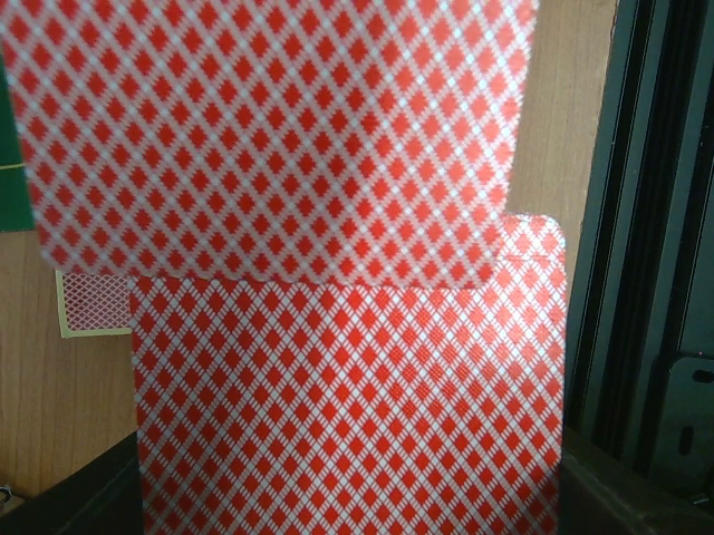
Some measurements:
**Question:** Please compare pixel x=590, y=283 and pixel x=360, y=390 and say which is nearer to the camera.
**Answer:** pixel x=360, y=390

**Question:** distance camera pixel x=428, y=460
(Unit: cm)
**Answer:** 6.6

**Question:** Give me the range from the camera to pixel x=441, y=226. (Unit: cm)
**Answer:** 5.9

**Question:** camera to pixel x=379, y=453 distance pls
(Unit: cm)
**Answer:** 6.4

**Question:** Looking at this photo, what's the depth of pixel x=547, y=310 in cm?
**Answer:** 6.5

